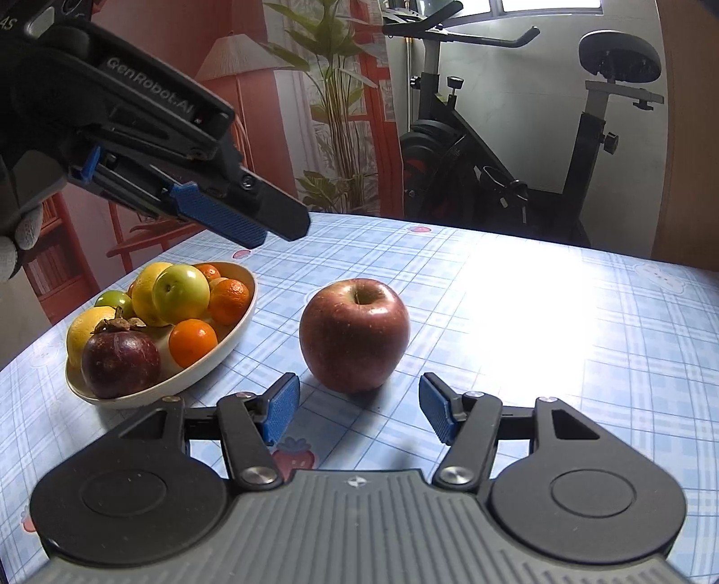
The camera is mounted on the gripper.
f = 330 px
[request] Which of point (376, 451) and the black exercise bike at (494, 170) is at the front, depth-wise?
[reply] Point (376, 451).
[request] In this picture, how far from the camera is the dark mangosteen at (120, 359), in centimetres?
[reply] Approx. 17.0 centimeters.
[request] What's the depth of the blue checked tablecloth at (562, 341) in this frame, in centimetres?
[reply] Approx. 19.8 centimeters.
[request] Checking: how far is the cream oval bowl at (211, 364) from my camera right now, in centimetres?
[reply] Approx. 20.3 centimeters.
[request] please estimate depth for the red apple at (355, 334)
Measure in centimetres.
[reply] Approx. 16.4 centimeters.
